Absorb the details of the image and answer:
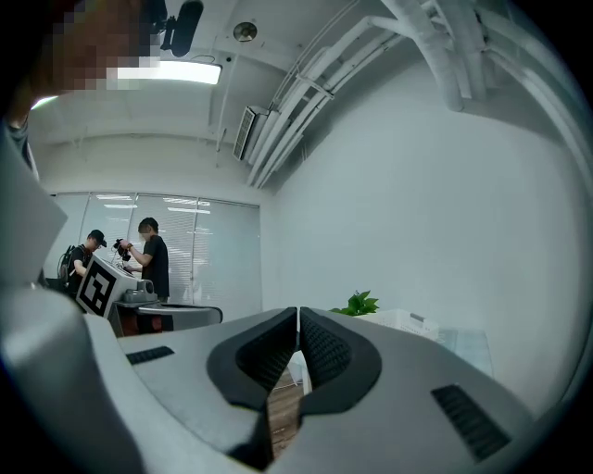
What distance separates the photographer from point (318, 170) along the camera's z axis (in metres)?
1.561

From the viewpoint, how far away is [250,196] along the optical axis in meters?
2.490

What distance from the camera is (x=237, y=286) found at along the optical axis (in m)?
2.093

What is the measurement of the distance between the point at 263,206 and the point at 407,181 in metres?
2.300

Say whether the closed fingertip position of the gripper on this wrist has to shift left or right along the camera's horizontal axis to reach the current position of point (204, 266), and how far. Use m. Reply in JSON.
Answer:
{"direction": "left", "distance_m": 1.443}

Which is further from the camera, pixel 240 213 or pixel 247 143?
pixel 240 213

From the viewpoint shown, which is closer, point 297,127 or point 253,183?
point 297,127

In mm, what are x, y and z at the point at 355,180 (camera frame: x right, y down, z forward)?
(492, -498, 1113)

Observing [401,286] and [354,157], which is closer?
[401,286]

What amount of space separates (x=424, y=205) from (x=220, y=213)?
2.574 meters

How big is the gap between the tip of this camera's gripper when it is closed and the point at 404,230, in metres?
0.952

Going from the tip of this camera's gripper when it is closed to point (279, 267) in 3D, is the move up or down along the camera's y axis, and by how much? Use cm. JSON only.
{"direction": "down", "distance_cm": 44.5}

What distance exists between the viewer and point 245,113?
4.253ft

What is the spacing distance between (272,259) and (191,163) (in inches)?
92.03

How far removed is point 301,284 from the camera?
1.720 metres

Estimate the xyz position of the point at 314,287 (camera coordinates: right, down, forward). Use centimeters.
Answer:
(17.9, 55.6, 149.7)

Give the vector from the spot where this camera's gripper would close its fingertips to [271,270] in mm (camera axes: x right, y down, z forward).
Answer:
(-472, 531, 2276)

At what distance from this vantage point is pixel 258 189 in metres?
2.601

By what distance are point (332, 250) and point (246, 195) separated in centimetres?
193.8

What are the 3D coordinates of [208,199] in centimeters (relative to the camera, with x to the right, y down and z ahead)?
(-152.1, -64.7, 210.0)

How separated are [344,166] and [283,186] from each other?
1.360 metres

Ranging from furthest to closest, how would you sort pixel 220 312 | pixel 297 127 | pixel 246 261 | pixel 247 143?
pixel 246 261 → pixel 247 143 → pixel 297 127 → pixel 220 312

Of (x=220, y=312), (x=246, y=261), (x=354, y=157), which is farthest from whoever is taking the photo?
(x=246, y=261)

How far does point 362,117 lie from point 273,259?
7.689 feet

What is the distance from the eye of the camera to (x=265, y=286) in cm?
229.2

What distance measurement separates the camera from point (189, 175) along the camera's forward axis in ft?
6.460

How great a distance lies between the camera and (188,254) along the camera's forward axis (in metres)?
1.809
